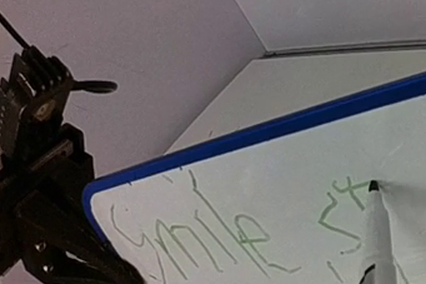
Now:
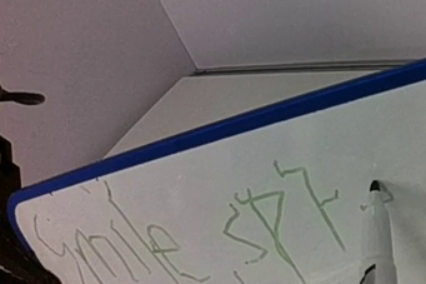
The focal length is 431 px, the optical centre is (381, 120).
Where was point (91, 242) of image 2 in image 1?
[173, 232]
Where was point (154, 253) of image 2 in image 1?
[241, 243]
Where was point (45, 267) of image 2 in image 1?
[122, 256]
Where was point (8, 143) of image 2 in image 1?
[80, 132]
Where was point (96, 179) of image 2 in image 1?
[180, 168]
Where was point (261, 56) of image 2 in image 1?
[333, 39]
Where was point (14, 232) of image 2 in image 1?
[89, 222]
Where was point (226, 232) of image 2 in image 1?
[322, 221]
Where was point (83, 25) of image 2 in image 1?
[150, 14]
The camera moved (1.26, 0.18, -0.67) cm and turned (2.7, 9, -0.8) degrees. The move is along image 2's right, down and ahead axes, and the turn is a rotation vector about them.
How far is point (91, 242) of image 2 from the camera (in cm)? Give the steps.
Match in image 1: (173, 232)
Lens distortion: too large to triangulate
Depth: about 15.9 cm
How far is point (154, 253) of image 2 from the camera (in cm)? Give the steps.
Match in image 1: (241, 243)
Lens distortion: too large to triangulate
Depth: about 15.8 cm
